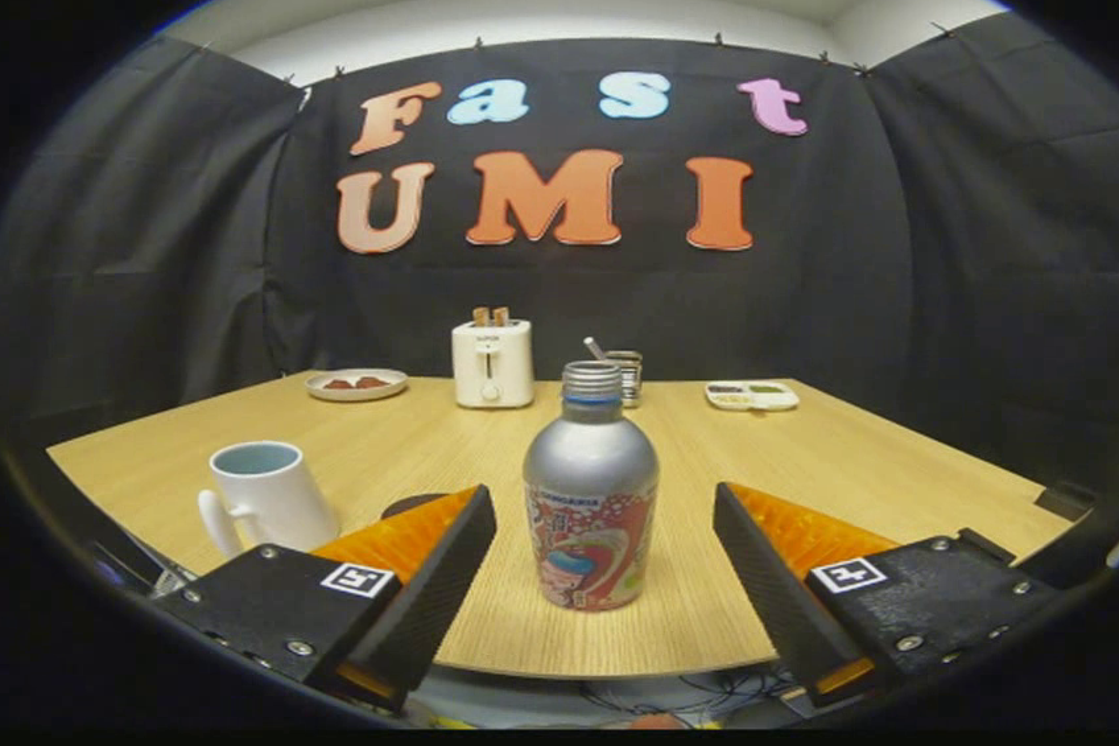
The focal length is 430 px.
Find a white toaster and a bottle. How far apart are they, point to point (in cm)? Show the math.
White toaster: pixel (492, 363), depth ≈ 73.8 cm
Bottle: pixel (590, 499), depth ≈ 19.3 cm
Offset in the image plane ≈ 17.7 cm
Depth offset = 73.8 − 19.3 = 54.5 cm
Distance = √(offset in the image plane² + depth offset²) = √(17.7² + 54.5²) = 57.3 cm
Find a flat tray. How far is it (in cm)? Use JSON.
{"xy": [751, 394], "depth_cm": 74.7}
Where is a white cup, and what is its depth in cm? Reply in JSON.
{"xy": [265, 495], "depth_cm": 20.0}
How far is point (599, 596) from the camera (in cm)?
21.0
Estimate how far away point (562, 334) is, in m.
0.96
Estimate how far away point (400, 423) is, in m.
0.62
